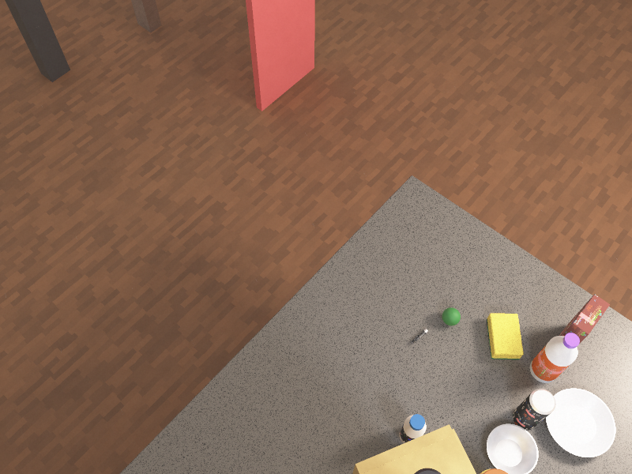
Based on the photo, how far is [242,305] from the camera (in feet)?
7.39

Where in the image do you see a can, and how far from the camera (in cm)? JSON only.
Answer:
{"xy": [534, 409], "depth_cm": 128.9}

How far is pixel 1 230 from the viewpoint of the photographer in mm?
2401

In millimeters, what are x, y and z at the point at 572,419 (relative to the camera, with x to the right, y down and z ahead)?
(563, 400, 1406)

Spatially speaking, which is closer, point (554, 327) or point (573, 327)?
point (573, 327)

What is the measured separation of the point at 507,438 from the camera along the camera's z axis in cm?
138.2

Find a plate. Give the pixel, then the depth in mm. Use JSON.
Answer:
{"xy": [581, 423], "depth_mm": 1402}

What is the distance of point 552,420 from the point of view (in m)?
1.40

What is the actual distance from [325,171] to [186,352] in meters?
0.90

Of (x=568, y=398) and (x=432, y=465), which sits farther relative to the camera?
(x=568, y=398)

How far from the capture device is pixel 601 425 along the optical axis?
1.39 m

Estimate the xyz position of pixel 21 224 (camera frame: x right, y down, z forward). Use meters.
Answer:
(-1.110, -0.046, 2.414)

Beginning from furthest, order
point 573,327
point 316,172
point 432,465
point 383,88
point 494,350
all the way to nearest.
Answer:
point 383,88 > point 316,172 > point 494,350 > point 573,327 > point 432,465

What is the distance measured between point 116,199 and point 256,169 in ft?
1.82

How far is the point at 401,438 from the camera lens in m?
1.37

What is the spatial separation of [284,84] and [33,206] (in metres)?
1.12

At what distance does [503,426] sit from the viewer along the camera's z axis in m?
1.37

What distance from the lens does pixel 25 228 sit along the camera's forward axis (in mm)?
2405

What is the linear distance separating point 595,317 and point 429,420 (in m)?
0.42
